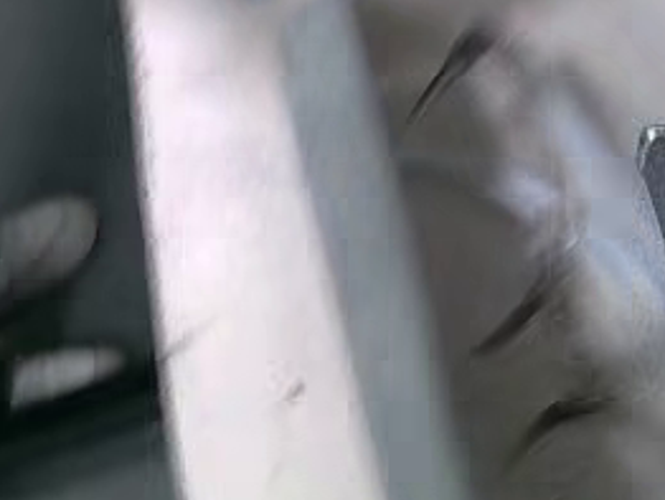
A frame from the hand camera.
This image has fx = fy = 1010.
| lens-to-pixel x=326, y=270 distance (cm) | 19.5 |
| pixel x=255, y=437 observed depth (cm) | 18.5 |
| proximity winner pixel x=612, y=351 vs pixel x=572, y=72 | pixel x=612, y=351 |
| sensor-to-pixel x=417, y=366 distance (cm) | 16.4 |
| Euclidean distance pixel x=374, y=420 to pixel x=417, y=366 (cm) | 1.7 |
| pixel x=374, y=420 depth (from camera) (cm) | 17.7 |
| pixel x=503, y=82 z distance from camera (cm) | 19.0 |
